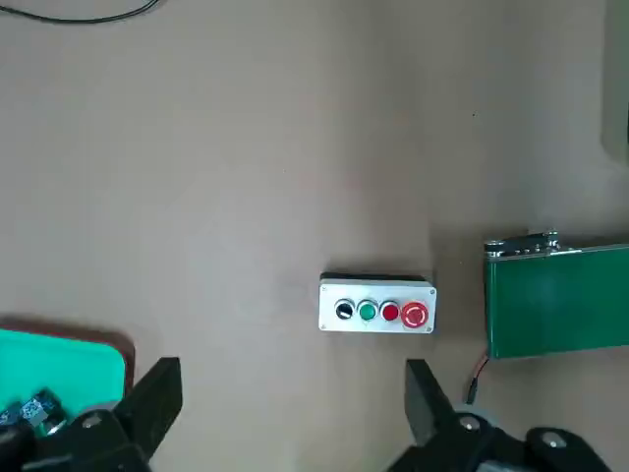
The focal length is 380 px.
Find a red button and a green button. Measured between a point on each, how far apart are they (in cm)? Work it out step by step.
Red button: at (414, 312), depth ≈ 53.9 cm
Green button: at (368, 310), depth ≈ 54.8 cm
Gap in the image plane ≈ 6.4 cm
Depth gap = 54.8 − 53.9 = 0.9 cm
Distance = √(gap in the image plane² + depth gap²) = √(6.4² + 0.9²) = 6.5 cm
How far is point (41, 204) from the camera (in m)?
0.596
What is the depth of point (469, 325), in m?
0.633
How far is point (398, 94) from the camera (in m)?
0.576
